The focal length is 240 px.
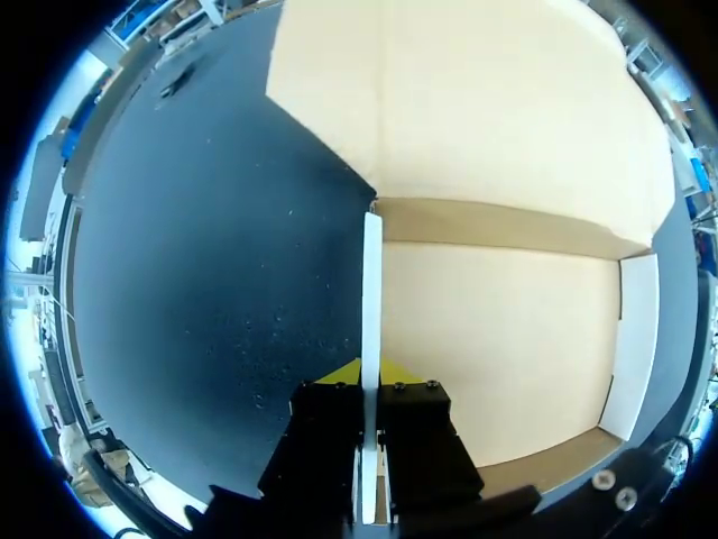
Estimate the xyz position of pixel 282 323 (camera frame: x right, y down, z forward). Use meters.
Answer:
(-0.046, 0.024, 0.116)

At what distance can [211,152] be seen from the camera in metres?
0.128

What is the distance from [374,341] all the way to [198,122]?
229 millimetres

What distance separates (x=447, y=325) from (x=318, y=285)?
68 mm

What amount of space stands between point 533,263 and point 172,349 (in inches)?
9.60

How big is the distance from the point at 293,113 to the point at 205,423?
0.225 m

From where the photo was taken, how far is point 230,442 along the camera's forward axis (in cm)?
11.3

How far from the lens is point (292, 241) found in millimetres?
119

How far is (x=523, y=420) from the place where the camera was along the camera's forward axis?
107mm

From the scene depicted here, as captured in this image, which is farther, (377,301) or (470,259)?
(470,259)

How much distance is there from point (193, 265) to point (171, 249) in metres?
0.031

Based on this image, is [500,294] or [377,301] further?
[500,294]

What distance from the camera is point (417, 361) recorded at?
114 millimetres

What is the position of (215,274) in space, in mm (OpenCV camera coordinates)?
(-92, -2, 121)

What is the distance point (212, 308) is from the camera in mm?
119

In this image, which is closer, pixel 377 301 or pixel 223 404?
pixel 377 301

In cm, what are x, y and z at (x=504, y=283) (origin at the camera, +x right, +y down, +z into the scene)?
(7.3, 0.3, 11.4)

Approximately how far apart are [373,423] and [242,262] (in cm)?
10.6

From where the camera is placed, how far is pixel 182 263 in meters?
0.123

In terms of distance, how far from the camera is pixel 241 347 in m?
0.116

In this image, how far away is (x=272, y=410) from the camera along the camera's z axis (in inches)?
4.46
